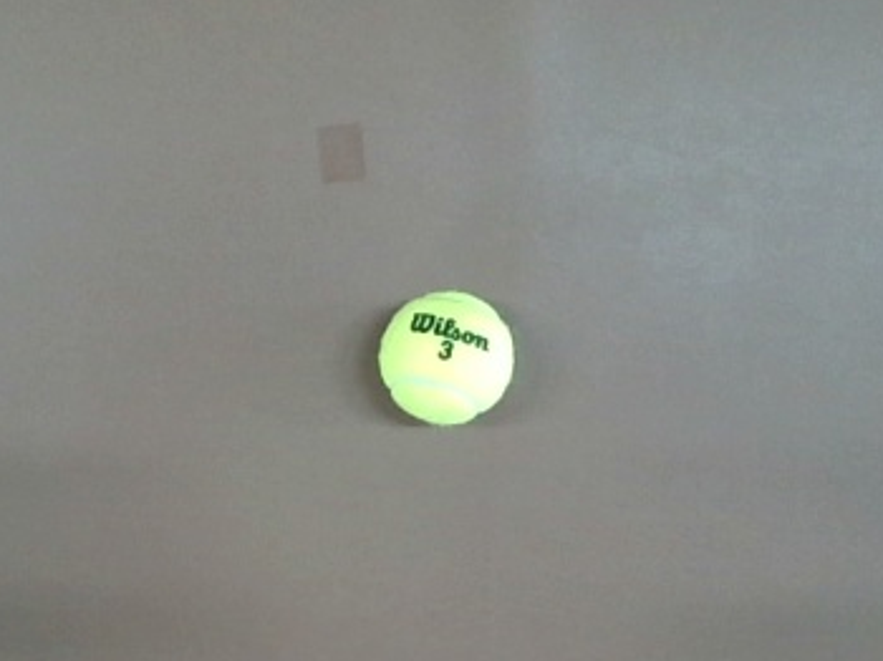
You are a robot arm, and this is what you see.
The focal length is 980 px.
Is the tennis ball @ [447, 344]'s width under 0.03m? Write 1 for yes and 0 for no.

0

